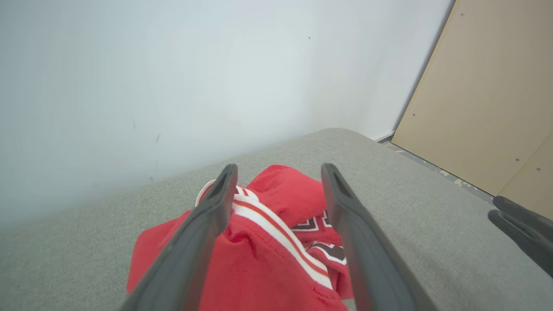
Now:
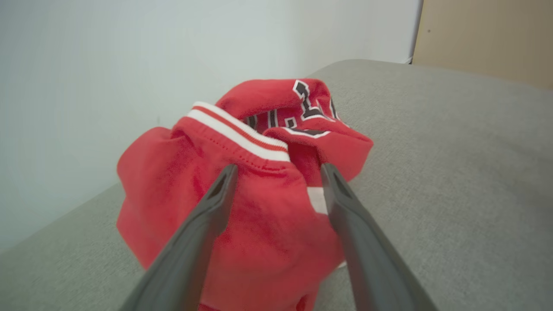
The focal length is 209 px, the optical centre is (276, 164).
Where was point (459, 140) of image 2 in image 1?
[431, 251]
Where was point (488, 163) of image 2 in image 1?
[452, 281]
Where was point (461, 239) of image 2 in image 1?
out of view
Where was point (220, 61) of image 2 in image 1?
[237, 102]
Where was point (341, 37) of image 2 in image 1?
[343, 105]
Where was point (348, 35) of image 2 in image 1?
[349, 105]
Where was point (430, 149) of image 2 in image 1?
[409, 255]
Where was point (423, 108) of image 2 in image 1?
[406, 209]
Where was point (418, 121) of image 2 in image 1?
[401, 221]
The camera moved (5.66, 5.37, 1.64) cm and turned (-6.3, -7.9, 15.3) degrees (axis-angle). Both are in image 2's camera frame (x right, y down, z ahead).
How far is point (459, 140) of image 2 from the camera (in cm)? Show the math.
In image 1: (431, 251)
Lens distortion: too large to triangulate
Depth ≈ 23.9 cm
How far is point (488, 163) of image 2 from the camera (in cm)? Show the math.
In image 1: (452, 281)
Lens distortion: too large to triangulate
Depth ≈ 20.8 cm
